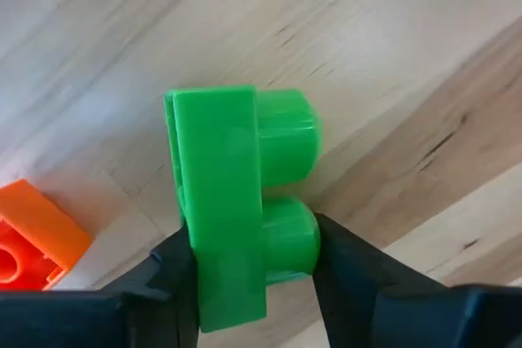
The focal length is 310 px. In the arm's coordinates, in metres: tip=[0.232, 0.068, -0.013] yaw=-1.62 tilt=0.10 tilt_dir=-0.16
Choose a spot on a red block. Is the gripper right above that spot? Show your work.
Red block: at (0, 243)
Going straight down, the gripper lands at: (258, 231)
Gap right in the image ≈ -0.078 m
Gap up in the image ≈ 0.005 m (measured parallel to the ground, though from here the point appears below the landing spot)
Image right, in the arm's axes = (cos(yaw), sin(yaw)) = (cos(-1.62), sin(-1.62)) = (-0.049, -0.999)
Image up, in the arm's axes = (-sin(yaw), cos(yaw)) = (0.999, -0.049)
Move = gap right × image right + gap up × image up = -0.078 × (-0.049, -0.999) + 0.005 × (0.999, -0.049) = (0.009, 0.078) m
Target = tip + move = (0.232, 0.068) + (0.009, 0.078) = (0.241, 0.146) m
Distance to move = √(0.009² + 0.078²) = 0.079 m
Lined up (within 0.02 m)? 0.079 ≥ 0.02, so no
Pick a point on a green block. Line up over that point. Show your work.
Green block: at (232, 204)
Going straight down, the gripper lands at: (258, 231)
Gap right in the image ≈ -0.010 m
Gap up in the image ≈ 0.020 m
Image right, in the arm's axes = (cos(yaw), sin(yaw)) = (cos(-1.62), sin(-1.62)) = (-0.049, -0.999)
Image up, in the arm's axes = (-sin(yaw), cos(yaw)) = (0.999, -0.049)
Move = gap right × image right + gap up × image up = -0.010 × (-0.049, -0.999) + 0.020 × (0.999, -0.049) = (0.020, 0.009) m
Target = tip + move = (0.232, 0.068) + (0.020, 0.009) = (0.252, 0.077) m
Distance to move = √(0.020² + 0.009²) = 0.022 m
Lined up to begin with (within 0.02 m)? 0.022 ≥ 0.02, so no
